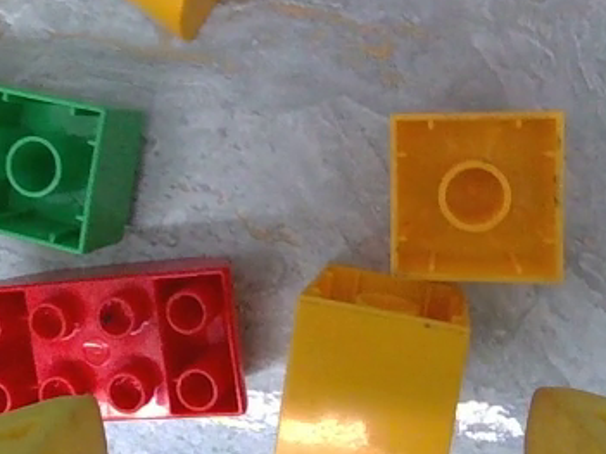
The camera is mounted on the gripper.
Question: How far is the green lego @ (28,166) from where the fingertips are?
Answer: 9.1 centimeters

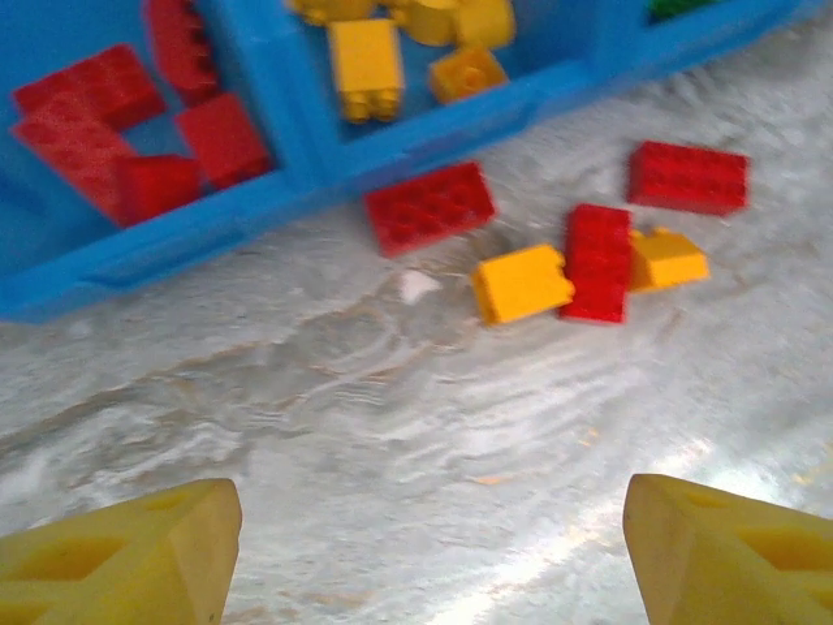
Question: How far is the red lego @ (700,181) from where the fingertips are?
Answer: 27.0 centimeters

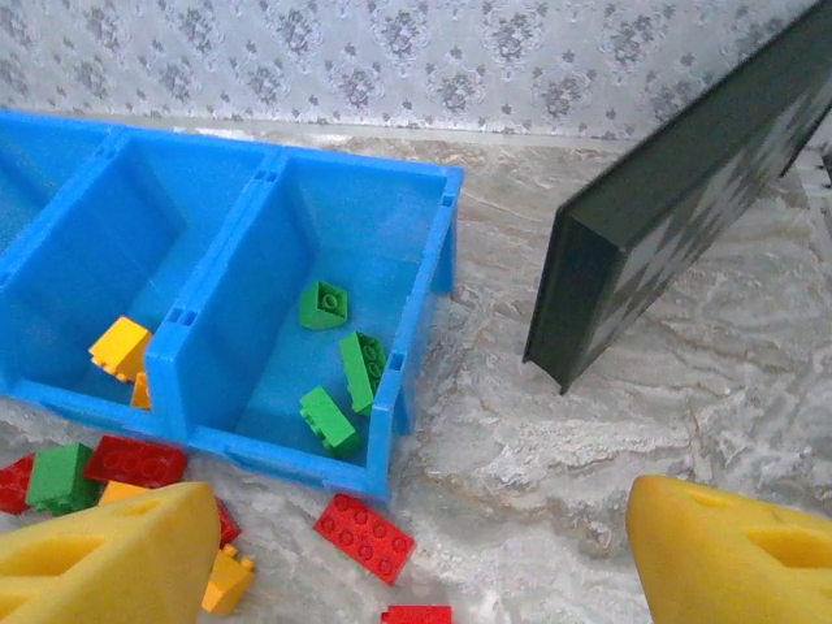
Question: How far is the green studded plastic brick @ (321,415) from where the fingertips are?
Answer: 28.7 centimeters

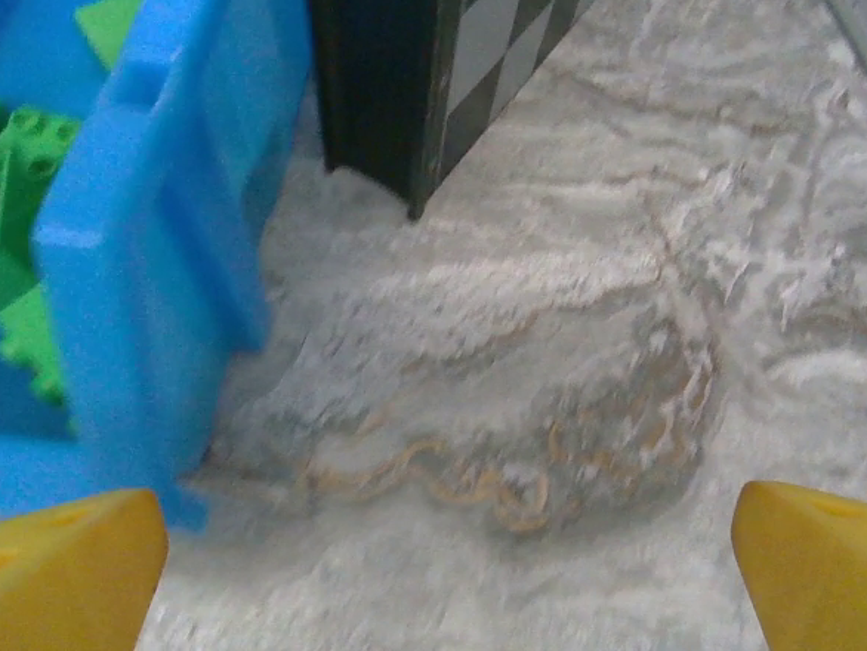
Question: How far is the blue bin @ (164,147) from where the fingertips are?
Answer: 7.7 centimeters

